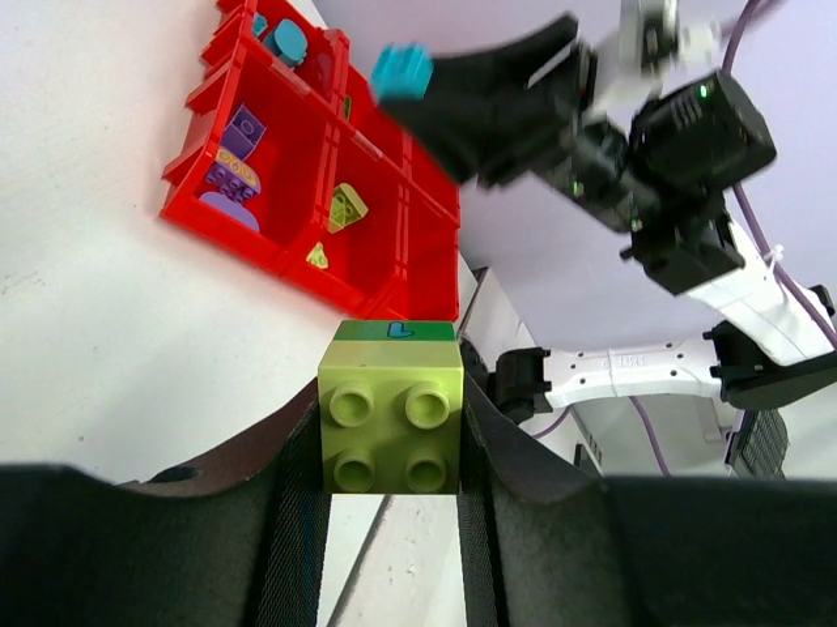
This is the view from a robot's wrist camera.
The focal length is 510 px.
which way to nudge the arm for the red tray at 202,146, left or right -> Left
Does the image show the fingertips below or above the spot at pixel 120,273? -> Below
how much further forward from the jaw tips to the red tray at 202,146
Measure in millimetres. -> ~279 mm
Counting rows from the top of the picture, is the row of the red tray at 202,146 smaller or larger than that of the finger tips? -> Smaller
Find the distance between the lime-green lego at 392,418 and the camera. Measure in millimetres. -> ~108 mm
